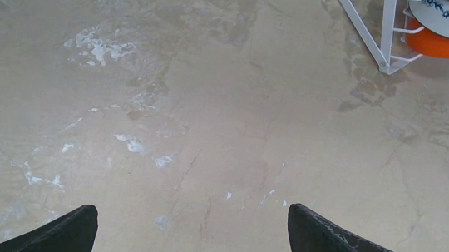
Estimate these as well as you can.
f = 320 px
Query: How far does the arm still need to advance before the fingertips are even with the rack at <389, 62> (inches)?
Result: 11.1
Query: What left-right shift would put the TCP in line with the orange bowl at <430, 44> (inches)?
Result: right 10.6
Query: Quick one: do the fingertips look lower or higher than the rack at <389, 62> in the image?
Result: lower
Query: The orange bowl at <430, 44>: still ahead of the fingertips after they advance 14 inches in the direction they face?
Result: no
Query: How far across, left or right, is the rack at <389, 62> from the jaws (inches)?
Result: right 9.4
